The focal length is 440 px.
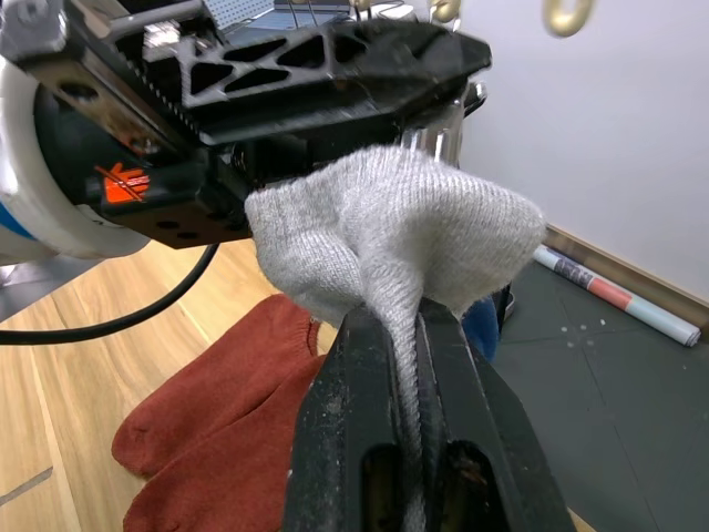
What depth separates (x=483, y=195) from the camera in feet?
0.269

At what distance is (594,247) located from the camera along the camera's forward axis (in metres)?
1.092

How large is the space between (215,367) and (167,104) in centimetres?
31.7

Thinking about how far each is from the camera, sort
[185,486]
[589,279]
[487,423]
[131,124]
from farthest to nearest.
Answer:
1. [589,279]
2. [185,486]
3. [131,124]
4. [487,423]

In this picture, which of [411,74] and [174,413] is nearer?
[411,74]

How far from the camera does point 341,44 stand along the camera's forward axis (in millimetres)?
100

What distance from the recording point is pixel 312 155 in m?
0.115

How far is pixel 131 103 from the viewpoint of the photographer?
84 mm

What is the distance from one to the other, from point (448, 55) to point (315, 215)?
0.051 meters

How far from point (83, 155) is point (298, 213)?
0.060 meters

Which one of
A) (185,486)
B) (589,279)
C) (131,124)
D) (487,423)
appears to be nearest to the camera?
(487,423)

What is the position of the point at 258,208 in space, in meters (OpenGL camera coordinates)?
(-0.023, 0.013, -0.105)

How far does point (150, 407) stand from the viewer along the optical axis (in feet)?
1.116

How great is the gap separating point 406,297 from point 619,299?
1.168 m

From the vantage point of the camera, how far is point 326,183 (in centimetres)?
10.0

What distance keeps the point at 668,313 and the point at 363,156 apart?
117.6 centimetres

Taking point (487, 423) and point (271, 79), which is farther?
point (271, 79)

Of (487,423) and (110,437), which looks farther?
(110,437)

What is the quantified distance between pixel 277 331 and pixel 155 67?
30.1 cm

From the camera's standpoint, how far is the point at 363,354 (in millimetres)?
69

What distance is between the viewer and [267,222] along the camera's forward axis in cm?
10.5

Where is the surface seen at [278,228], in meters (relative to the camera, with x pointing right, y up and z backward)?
(-0.019, 0.008, -0.105)

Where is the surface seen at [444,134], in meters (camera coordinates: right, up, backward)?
(0.022, 0.031, -0.104)
